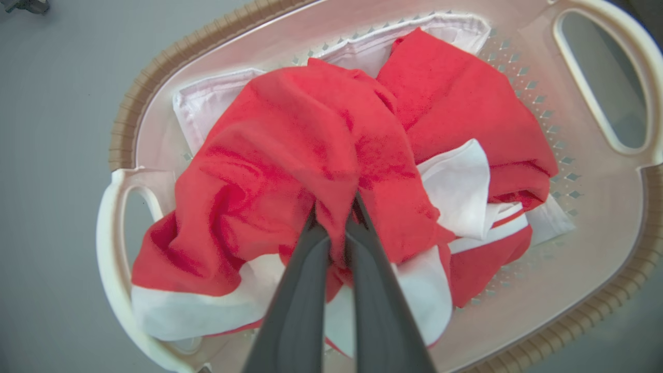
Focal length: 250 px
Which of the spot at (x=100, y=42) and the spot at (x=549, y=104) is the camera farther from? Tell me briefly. Looks like the spot at (x=100, y=42).
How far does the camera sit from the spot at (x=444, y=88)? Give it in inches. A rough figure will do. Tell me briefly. Close to 7 inches.
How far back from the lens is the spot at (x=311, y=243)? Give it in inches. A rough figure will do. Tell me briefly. The spot at (x=311, y=243) sits about 3 inches away.
